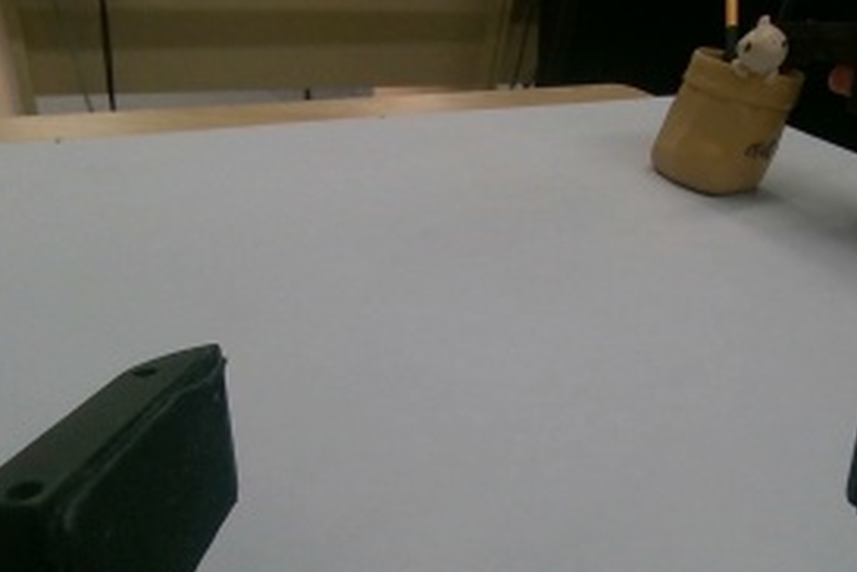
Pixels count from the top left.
How far does the tan pouch-shaped holder lie from the point of view of this shot? Reply in plain English. About 425 mm.
To pick up the tan pouch-shaped holder, how wide is it across? Reply in plain English. It's about 71 mm across.
